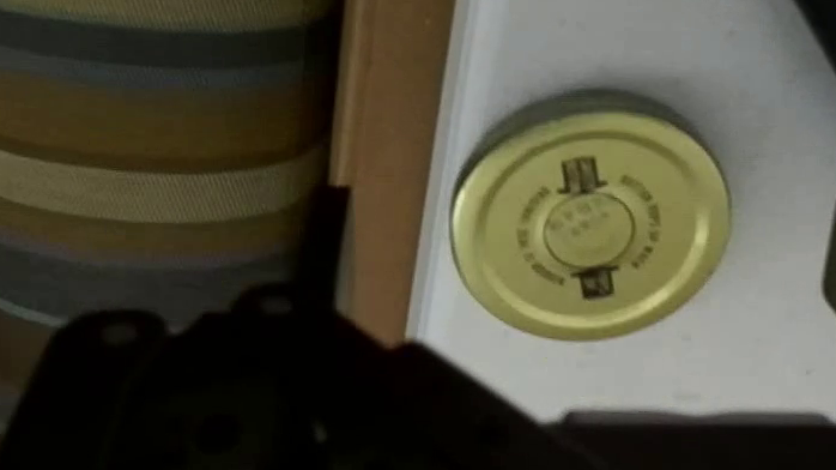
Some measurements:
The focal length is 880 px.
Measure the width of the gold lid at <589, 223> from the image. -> A grasp on the gold lid at <589, 223> requires a jaw opening of about 6.6 cm.
